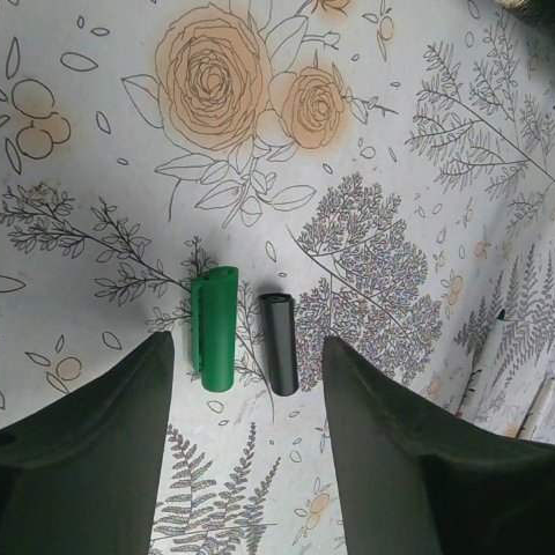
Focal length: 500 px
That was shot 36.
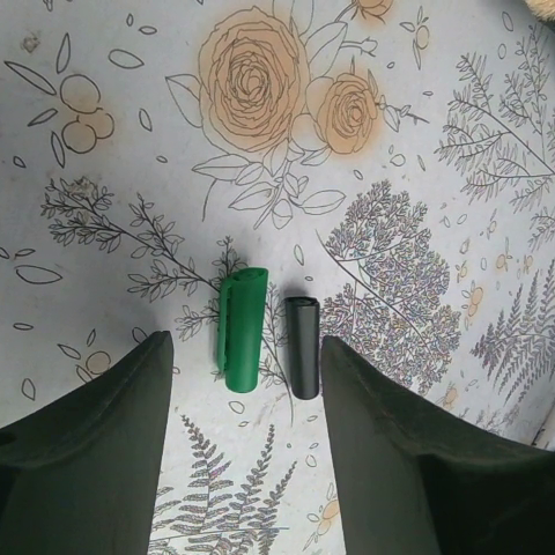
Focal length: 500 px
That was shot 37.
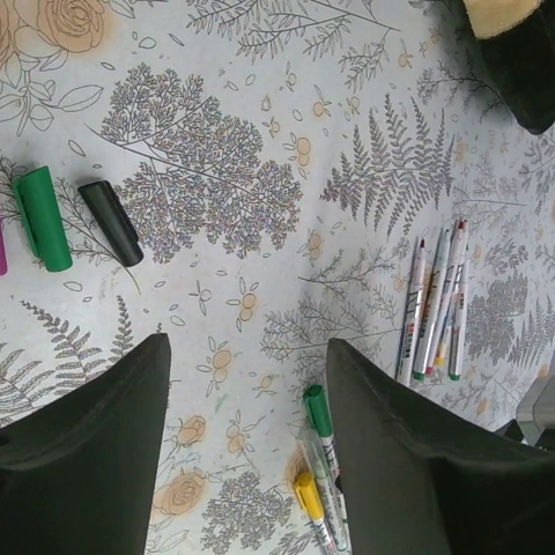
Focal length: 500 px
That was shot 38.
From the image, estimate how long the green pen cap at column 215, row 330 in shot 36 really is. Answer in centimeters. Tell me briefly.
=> Around 4.2 centimetres long.
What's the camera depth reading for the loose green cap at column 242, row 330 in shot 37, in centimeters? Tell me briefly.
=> That's 15.8 centimetres.
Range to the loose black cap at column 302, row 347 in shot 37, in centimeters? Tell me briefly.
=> Looks like 17.9 centimetres.
